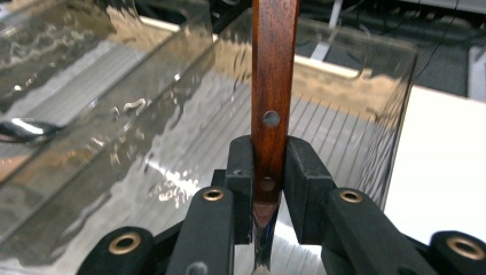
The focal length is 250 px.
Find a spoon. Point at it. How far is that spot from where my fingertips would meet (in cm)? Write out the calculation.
Where the fingertips would meet: at (262, 152), depth ≈ 11.2 cm
Spoon: at (21, 130), depth ≈ 23.3 cm
Forward = object depth - fingertip depth = 23.3 - 11.2 = 12.1 cm
Right of the fingertips ≈ -21.8 cm
Down from the fingertips ≈ -1.4 cm
Total distance = sqrt(forward^2 + right^2 + down^2) = sqrt(12.1^2 + (-21.8)^2 + (-1.4)^2) = 25.0 cm
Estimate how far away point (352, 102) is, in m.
0.25
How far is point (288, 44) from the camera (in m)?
0.08
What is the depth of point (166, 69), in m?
0.23
